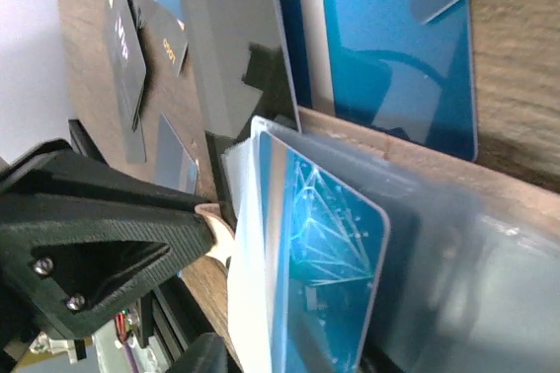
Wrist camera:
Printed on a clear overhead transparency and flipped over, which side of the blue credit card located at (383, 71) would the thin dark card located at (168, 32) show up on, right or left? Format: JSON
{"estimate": "right"}
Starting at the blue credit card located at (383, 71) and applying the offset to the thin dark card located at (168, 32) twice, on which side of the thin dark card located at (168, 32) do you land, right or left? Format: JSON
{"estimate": "left"}
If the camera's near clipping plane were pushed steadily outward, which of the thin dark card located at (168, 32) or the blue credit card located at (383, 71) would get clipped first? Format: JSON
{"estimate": "the blue credit card"}
